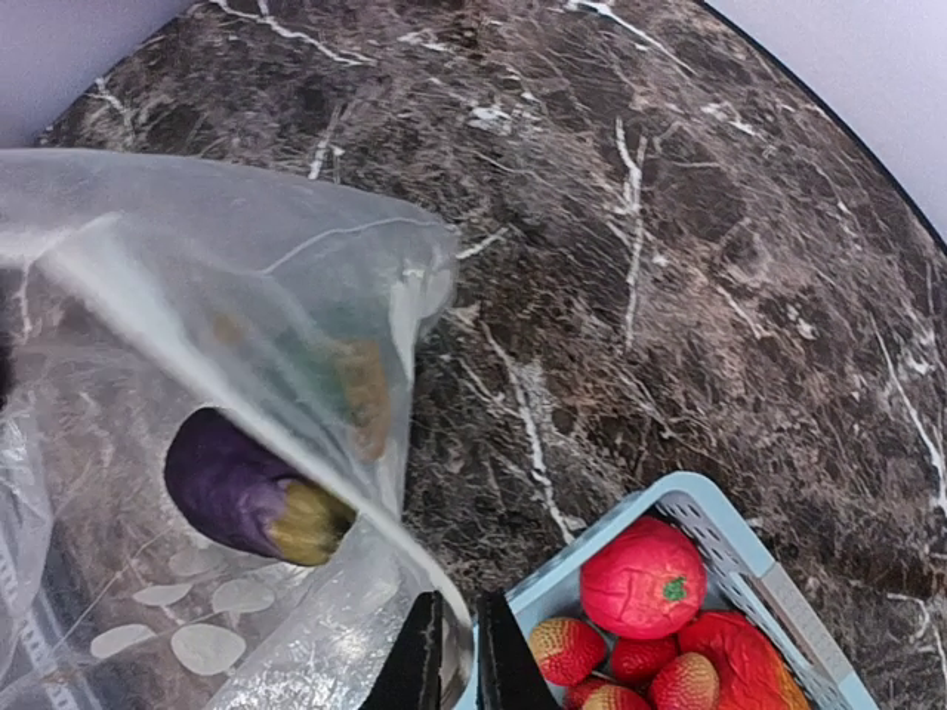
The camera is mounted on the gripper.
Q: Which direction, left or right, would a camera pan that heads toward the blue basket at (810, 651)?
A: right
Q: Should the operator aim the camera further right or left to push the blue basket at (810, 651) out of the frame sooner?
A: left
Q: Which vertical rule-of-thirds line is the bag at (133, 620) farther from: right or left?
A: right
